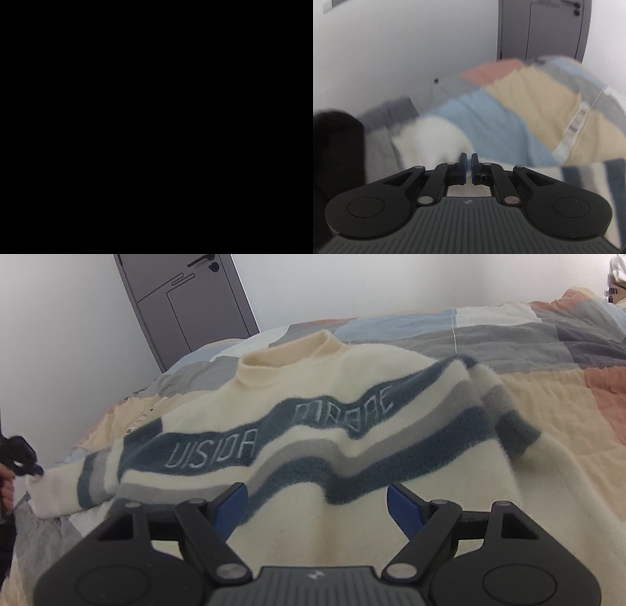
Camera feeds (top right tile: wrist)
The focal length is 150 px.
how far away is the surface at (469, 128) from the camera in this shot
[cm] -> I'd say 26.0 cm.
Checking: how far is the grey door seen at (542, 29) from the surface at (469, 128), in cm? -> roughly 118.6 cm
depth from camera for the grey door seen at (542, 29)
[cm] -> About 91.8 cm from the camera.
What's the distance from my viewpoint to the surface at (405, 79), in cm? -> 113.4 cm or so.
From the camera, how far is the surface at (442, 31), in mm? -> Approximately 1049 mm.
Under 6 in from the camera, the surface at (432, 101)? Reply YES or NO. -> NO
